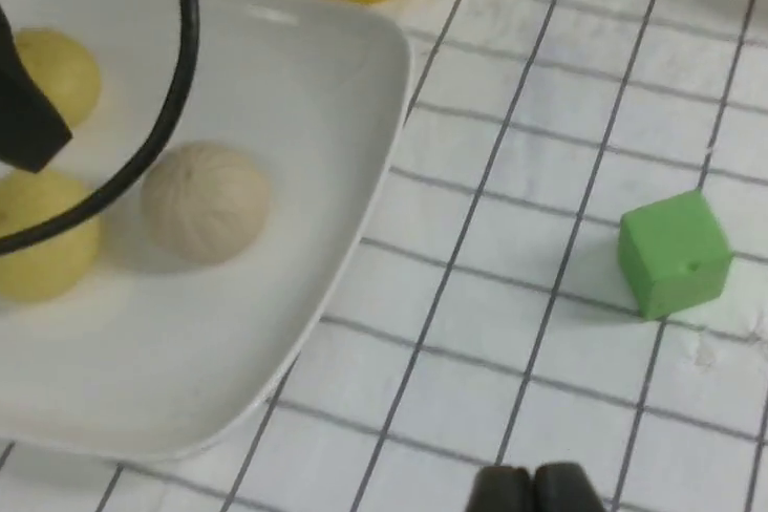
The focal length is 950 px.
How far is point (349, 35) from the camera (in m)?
0.463
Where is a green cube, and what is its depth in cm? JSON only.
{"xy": [676, 255], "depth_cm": 37.5}
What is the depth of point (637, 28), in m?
0.482
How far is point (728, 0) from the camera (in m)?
0.487
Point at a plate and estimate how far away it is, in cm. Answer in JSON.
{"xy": [116, 370], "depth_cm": 38.8}
